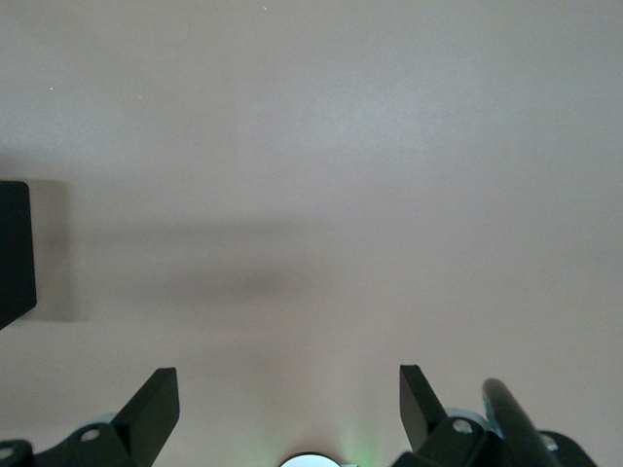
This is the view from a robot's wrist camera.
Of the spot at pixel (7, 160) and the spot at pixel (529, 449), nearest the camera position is the spot at pixel (529, 449).
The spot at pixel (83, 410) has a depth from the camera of 70.6 centimetres.
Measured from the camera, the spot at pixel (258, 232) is 64.0 centimetres away.
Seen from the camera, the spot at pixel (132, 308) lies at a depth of 66.7 centimetres.
